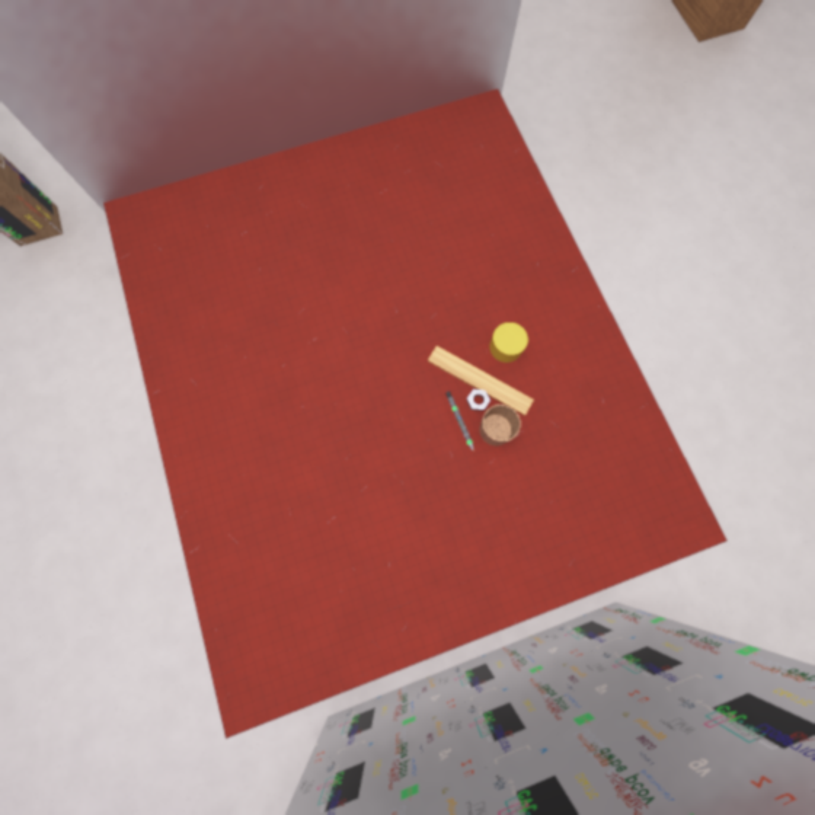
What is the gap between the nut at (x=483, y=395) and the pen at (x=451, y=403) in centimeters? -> 2
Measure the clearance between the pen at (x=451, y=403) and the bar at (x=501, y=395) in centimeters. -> 3
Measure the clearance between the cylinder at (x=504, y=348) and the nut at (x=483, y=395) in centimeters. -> 7
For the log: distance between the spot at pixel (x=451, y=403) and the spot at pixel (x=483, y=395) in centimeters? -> 6
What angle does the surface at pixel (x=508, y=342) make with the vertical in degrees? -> 90
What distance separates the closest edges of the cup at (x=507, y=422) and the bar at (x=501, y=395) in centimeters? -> 2
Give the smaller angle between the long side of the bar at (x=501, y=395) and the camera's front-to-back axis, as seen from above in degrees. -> 59
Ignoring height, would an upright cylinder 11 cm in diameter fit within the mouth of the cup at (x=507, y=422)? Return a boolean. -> False
